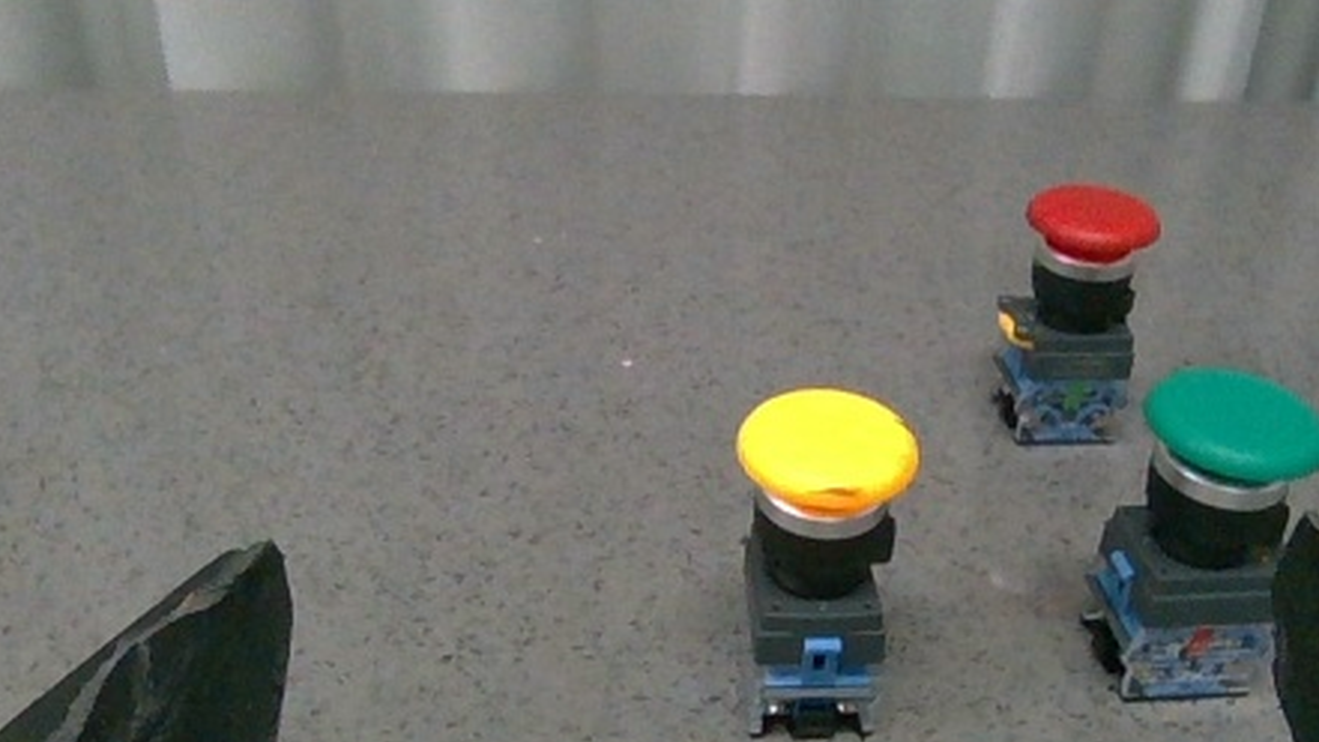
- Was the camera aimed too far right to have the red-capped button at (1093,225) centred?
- no
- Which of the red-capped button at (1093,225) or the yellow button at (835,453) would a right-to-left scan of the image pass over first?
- the red-capped button
